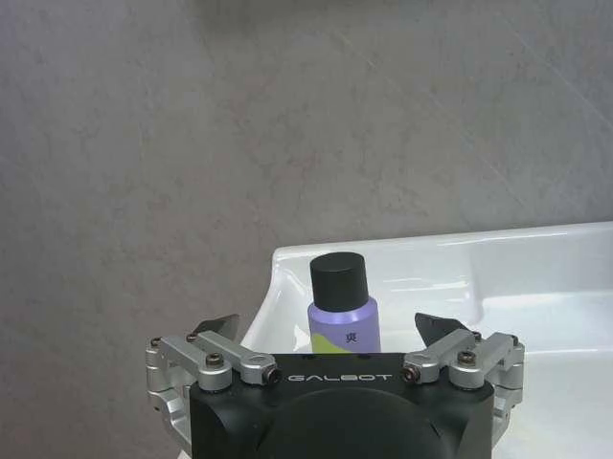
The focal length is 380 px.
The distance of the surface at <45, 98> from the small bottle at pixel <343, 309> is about 44 cm.
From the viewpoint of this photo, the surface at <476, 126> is 38 cm away.
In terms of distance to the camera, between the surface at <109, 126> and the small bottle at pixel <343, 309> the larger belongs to the surface at <109, 126>.
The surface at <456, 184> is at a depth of 40 cm.
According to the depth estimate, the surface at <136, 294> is 50 cm from the camera.
